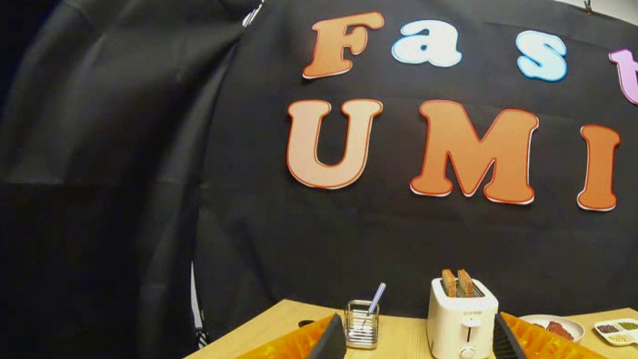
(1) Checking: how far is the white toaster at (462,321) from my camera right now, in cm? Format: JSON
Solution: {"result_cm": 41.3}
(2) camera to the spot at (627,280) distance pls
Report lengths in cm. Format: JSON
Solution: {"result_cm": 50.3}
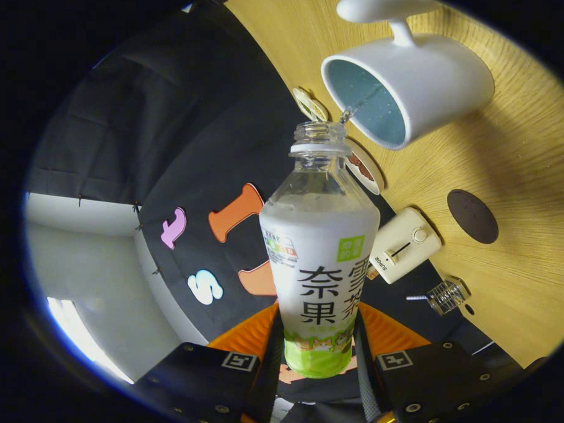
(3) Checking: how far is the spot at (332,155) from my camera right now, in cm? Format: JSON
Solution: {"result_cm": 8.7}
(4) camera to the round dark coaster at (472,216) distance pls
Report lengths in cm. Format: JSON
Solution: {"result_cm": 16.1}
